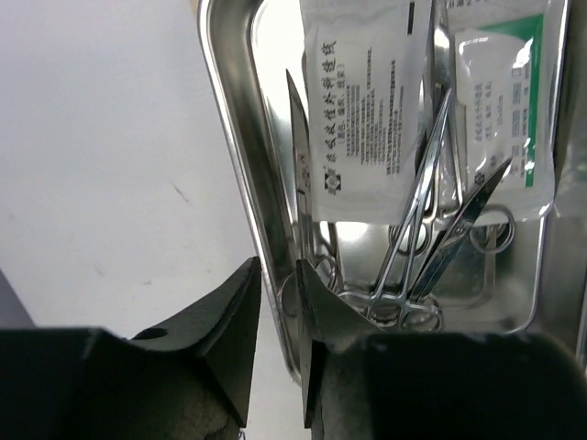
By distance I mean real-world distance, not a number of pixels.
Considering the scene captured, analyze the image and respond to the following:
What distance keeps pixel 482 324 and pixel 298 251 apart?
0.418ft

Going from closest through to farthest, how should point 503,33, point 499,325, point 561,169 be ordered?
point 503,33
point 561,169
point 499,325

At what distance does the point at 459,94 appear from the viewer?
0.170 m

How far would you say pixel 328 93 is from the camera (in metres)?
0.178

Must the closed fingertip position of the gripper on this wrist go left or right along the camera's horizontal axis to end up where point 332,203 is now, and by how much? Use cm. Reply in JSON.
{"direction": "right", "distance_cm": 2.9}

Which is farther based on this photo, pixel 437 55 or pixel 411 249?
pixel 411 249

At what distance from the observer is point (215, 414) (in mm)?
68

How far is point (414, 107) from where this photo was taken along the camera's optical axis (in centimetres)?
17.5

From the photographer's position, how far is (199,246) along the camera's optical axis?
249mm

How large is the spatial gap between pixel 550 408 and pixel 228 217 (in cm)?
21.6

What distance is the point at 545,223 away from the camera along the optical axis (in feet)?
0.634

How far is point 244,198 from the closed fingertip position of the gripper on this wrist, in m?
0.042

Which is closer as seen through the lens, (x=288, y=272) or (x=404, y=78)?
(x=404, y=78)

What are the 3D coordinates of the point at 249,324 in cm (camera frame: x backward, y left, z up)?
(-11.4, 1.3, -3.2)

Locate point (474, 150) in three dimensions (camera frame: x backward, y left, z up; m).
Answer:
(-0.181, -0.093, 0.037)

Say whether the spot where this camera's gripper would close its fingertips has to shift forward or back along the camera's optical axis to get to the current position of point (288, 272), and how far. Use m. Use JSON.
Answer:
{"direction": "forward", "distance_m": 0.074}

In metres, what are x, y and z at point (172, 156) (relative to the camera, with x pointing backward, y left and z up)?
(-0.223, 0.074, 0.042)

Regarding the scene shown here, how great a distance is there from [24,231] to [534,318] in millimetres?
364

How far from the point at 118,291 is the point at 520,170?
0.284 metres

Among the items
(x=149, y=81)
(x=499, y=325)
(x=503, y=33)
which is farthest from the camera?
(x=499, y=325)

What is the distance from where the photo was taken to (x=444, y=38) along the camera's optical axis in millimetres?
161

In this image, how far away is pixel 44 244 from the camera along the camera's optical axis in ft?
0.910

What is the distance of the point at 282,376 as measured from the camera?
289 mm

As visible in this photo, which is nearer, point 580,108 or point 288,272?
point 580,108

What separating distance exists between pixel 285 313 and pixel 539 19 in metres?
0.188

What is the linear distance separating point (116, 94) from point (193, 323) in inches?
7.26

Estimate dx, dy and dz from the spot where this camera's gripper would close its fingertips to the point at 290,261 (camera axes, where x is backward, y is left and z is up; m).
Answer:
(-0.078, -0.004, -0.007)
